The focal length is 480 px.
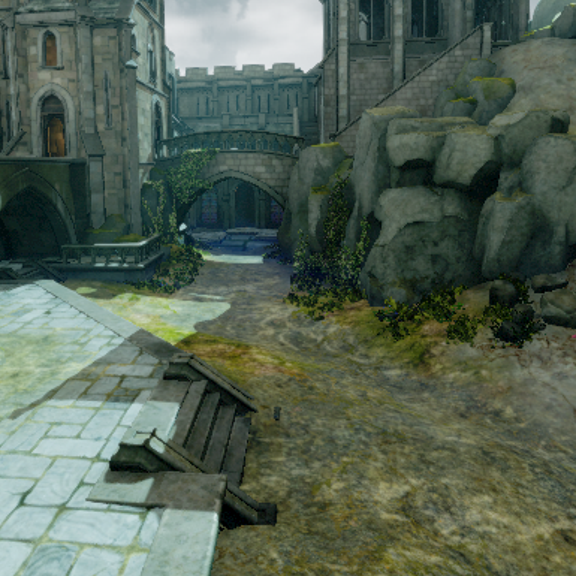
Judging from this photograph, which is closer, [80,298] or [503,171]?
[80,298]

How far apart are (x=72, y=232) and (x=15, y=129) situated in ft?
23.5

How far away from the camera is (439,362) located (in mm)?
14716

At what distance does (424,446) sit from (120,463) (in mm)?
5625

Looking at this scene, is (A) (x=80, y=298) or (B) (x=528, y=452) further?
(A) (x=80, y=298)

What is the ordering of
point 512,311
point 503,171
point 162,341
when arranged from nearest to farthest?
point 162,341
point 512,311
point 503,171

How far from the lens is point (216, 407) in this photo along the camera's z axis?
969 cm

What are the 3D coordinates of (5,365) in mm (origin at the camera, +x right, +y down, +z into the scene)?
(-6446, 1756, 10568)

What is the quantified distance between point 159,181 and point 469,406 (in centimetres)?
2032

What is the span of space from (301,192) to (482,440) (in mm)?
17872

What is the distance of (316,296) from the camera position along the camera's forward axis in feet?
65.2

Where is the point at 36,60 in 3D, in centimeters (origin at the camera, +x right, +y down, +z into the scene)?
(-1353, -1219, 2281)

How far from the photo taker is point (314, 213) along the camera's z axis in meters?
24.4

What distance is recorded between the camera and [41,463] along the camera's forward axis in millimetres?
7340

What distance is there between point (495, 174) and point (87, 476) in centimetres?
1611

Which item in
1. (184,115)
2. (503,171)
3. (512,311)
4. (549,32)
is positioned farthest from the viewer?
(184,115)

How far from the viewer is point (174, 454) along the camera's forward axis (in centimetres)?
758

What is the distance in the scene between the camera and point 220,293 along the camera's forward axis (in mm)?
21888

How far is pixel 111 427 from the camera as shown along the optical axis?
8362 mm

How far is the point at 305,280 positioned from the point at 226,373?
12543 mm

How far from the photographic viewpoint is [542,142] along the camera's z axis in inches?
622

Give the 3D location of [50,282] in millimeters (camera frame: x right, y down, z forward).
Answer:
(-9406, -236, 18060)
